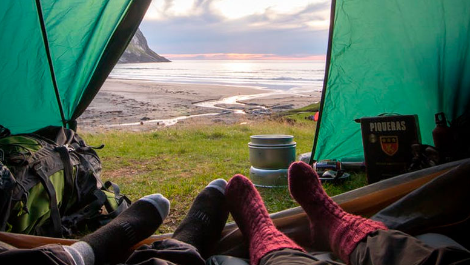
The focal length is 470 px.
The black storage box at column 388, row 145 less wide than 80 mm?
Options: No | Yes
No
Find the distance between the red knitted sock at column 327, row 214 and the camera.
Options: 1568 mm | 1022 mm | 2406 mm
1022 mm
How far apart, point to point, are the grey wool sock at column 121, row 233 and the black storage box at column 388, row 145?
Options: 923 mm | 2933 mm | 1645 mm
923 mm
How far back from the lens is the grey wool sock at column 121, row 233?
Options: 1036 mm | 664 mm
1036 mm
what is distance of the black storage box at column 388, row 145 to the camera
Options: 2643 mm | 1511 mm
1511 mm
